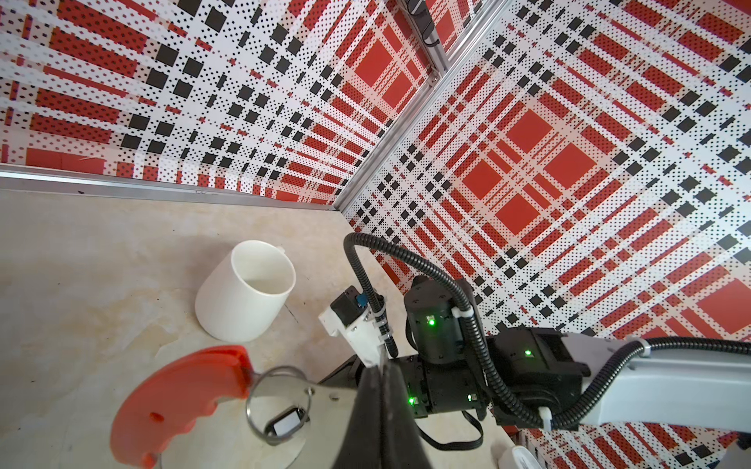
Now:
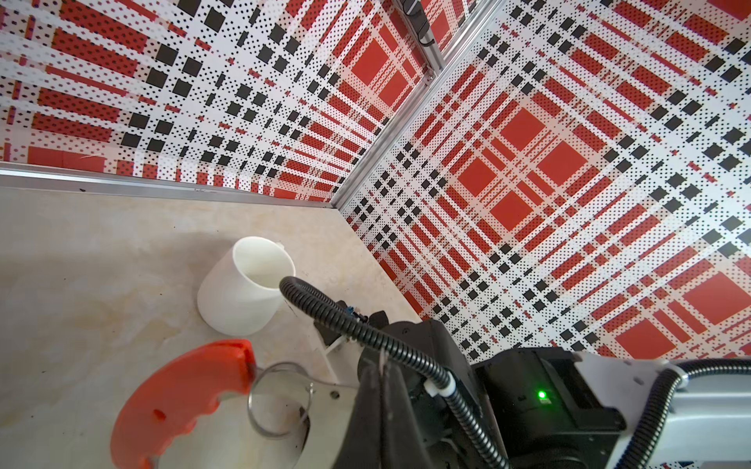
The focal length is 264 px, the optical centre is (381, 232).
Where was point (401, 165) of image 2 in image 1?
[405, 167]
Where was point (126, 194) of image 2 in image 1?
[125, 196]
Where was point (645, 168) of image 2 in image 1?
[657, 171]
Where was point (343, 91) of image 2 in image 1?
[346, 92]
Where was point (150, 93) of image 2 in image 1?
[150, 94]
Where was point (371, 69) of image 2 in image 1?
[375, 70]
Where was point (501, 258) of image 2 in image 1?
[507, 262]
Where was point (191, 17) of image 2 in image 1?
[192, 16]
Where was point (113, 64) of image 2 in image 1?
[112, 64]
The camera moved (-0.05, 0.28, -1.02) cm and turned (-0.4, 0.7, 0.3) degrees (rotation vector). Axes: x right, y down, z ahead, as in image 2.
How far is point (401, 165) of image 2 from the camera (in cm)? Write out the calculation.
In image 1: (405, 167)
Lens distortion: small
Without the rotation = (405, 167) rotated by (0.4, -0.7, -0.3) degrees = (401, 165)
Parallax in x = 401 - 401 = 0 px, too small to triangulate
Depth by eye ≈ 76.4 cm
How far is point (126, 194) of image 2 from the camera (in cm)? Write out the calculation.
In image 1: (125, 196)
Lens distortion: small
Without the rotation = (125, 196) rotated by (0.4, -0.7, -0.3) degrees = (118, 195)
Parallax in x = 118 - 126 = -8 px, too small to triangulate
Depth by eye ≈ 37.0 cm
